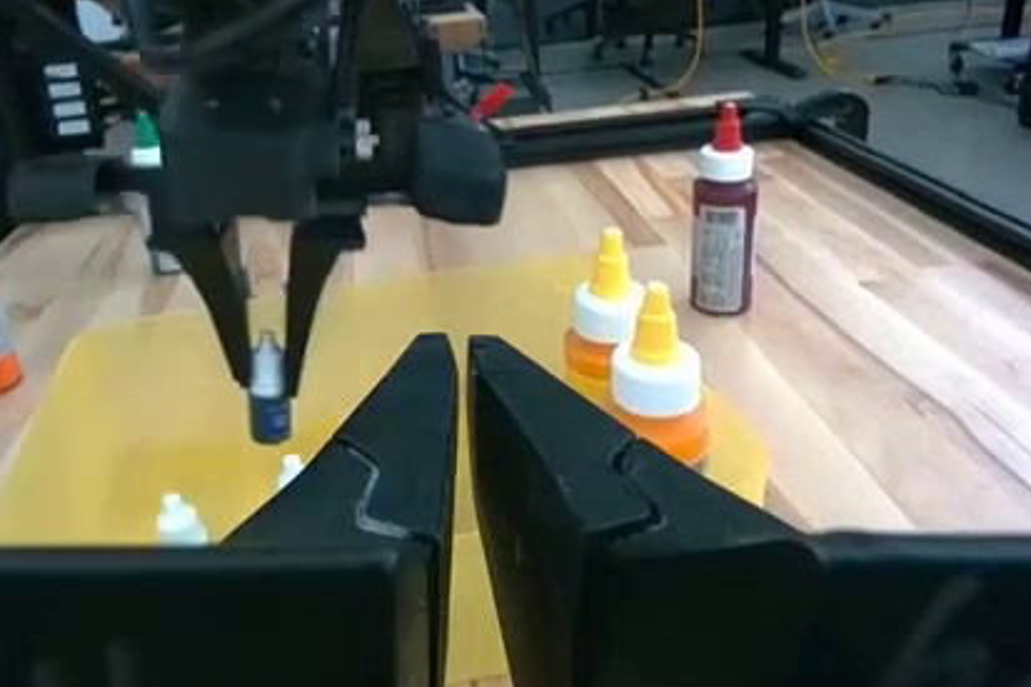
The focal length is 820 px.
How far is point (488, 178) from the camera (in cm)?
30.4
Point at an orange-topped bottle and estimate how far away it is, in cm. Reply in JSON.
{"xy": [607, 298], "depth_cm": 29.4}
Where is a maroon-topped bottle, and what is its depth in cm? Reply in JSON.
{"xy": [725, 186], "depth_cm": 44.6}
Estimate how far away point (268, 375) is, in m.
0.336
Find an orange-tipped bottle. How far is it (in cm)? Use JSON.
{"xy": [657, 373], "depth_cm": 24.8}
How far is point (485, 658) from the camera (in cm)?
27.4
